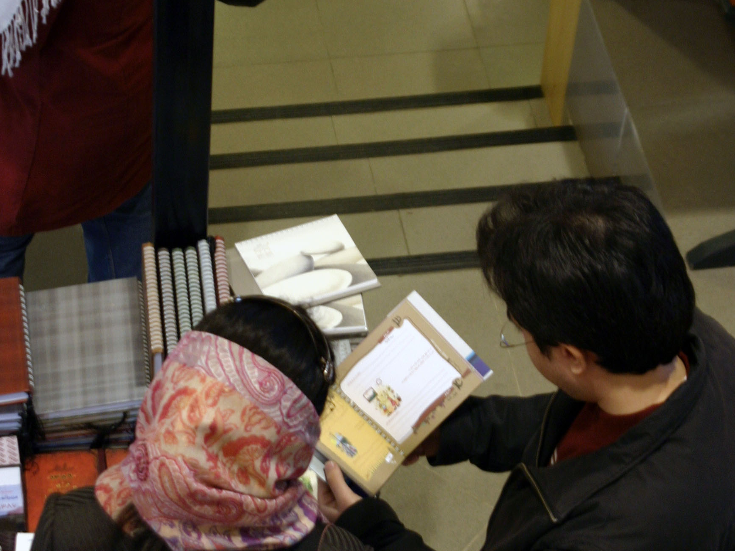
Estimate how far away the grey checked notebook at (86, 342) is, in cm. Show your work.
Endpoints: (85, 283), (84, 420)
True size ~ 29.0 cm
Size in the image = sqrt((85 - 84)**2 + (420 - 283)**2) = 137 px
Focal length ~ 1190 px
Distance = focal length * true size / size in the image = 1190 * 29.0 / 137 = 251.9 cm
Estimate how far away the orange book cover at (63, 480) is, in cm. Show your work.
Endpoints: (35, 455), (35, 531)
True size ~ 15.6 cm
Size in the image = 531 - 455 = 76 px
Distance = focal length * true size / size in the image = 1190 * 15.6 / 76 = 244.3 cm
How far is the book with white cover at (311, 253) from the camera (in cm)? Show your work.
Endpoints: (253, 283), (360, 252)
True size ~ 25.5 cm
Size in the image = sqrt((360 - 253)**2 + (283 - 252)**2) = 111 px
Distance = focal length * true size / size in the image = 1190 * 25.5 / 111 = 273.4 cm
